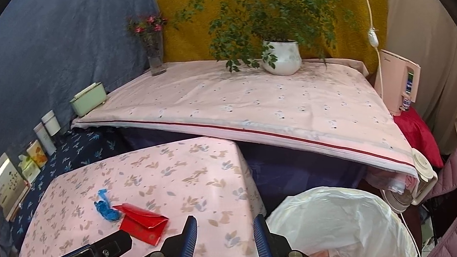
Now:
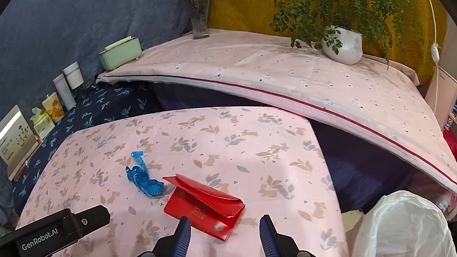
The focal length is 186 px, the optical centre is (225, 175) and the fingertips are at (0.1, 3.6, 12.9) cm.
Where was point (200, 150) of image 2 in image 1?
[144, 183]
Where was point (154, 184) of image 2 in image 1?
[111, 211]
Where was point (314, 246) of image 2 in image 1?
[219, 245]
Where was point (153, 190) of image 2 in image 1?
[111, 216]
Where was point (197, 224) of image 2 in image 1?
[139, 236]
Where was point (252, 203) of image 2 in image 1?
[175, 218]
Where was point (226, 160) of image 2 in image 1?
[160, 188]
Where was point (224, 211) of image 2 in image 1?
[150, 225]
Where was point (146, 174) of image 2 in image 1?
[106, 205]
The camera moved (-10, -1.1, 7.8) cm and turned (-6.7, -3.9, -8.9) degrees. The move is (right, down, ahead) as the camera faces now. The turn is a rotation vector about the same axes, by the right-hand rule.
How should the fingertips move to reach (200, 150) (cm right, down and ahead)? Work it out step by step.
In image 1: (144, 183)
Lens distortion: too large to triangulate
Estimated depth ~ 28.6 cm
Right of the camera = (x - centre x) * depth / focal length = (200 - 225) * 28.6 / 186 = -3.8 cm
Down from the camera = (y - centre y) * depth / focal length = (150 - 175) * 28.6 / 186 = -3.8 cm
Offset = (right, down, depth) - fingertips = (-3.8, -3.8, 28.6) - (0.1, 3.6, 12.9) = (-3.9, -7.4, 15.7) cm
Between the fingers? no
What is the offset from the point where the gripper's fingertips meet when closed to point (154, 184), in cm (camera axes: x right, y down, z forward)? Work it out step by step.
In image 1: (111, 211)
Lens distortion: too large to triangulate
Estimated depth ~ 22.7 cm
Right of the camera ~ -9.1 cm
Down from the camera ~ 1.1 cm
Offset = (right, down, depth) - fingertips = (-9.1, 1.1, 22.7) - (0.1, 3.6, 12.9) = (-9.2, -2.5, 9.8) cm
Between the fingers? no
